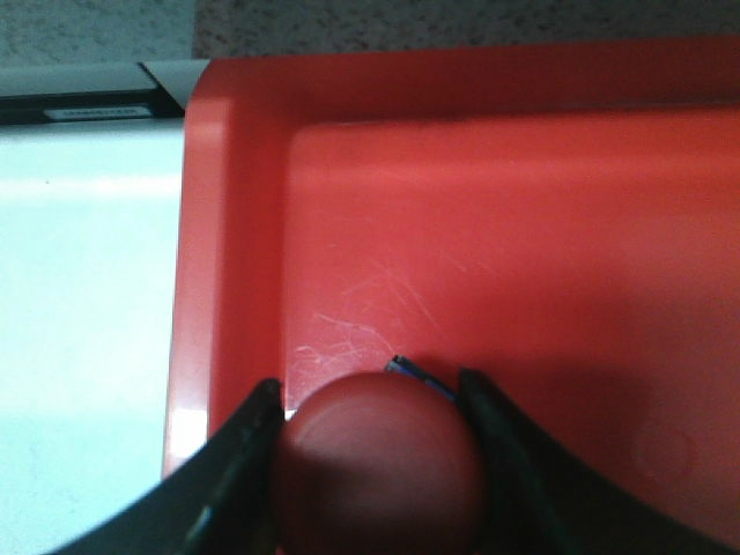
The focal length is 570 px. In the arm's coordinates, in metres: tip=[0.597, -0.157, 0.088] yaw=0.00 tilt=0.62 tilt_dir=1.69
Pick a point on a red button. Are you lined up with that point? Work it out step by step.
Red button: pixel (382, 464)
Where the gripper would land, going straight down: (380, 420)
Gap right in the image ≈ 0.002 m
Gap up in the image ≈ -0.007 m
Image right, in the arm's axes = (cos(yaw), sin(yaw)) = (cos(0.00), sin(0.00)) = (1.000, 0.000)
Image up, in the arm's axes = (-sin(yaw), cos(yaw)) = (0.000, 1.000)
Move = gap right × image right + gap up × image up = 0.002 × (1.000, 0.000) + (-0.007) × (0.000, 1.000) = (0.002, -0.007) m
New position = tip + move = (0.597, -0.157) + (0.002, -0.007) = (0.599, -0.164) m
Length of the move = √(0.002² + (-0.007)²) = 0.007 m
Lined up (within 0.02 m)? 0.007 < 0.02, so yes
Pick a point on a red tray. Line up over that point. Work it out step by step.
Red tray: pixel (554, 220)
Where the gripper would land, going straight down: (380, 420)
Gap right in the image ≈ 0.053 m
Gap up in the image ≈ 0.061 m
Image right, in the arm's axes = (cos(yaw), sin(yaw)) = (cos(0.00), sin(0.00)) = (1.000, 0.000)
Image up, in the arm's axes = (-sin(yaw), cos(yaw)) = (0.000, 1.000)
Move = gap right × image right + gap up × image up = 0.053 × (1.000, 0.000) + 0.061 × (0.000, 1.000) = (0.053, 0.061) m
New position = tip + move = (0.597, -0.157) + (0.053, 0.061) = (0.650, -0.096) m
Length of the move = √(0.053² + 0.061²) = 0.081 m
Lined up before moving (within 0.02 m)? 0.081 ≥ 0.02, so no
